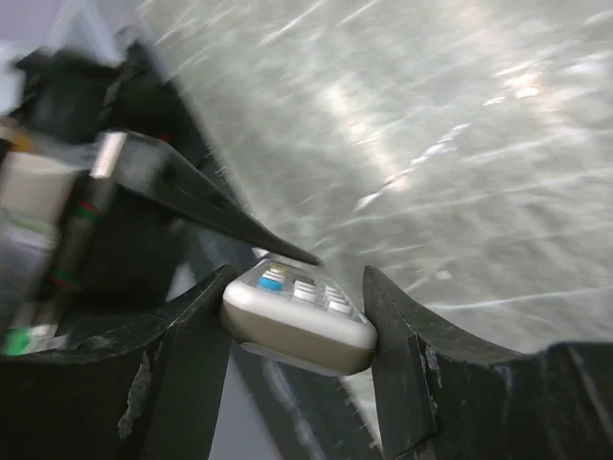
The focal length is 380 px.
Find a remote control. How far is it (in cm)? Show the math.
Pixel: (285, 313)
Endpoints: (224, 293), (375, 343)
Span in pixels = sqrt((375 - 224)^2 + (343 - 293)^2) = 159 px
Physical span ≈ 4.7 cm
Depth = focal length * physical span / span in pixels = 380 * 4.7 / 159 = 11.2 cm
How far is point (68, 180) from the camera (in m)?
0.131
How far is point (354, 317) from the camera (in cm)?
11.6
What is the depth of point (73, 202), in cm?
13.4
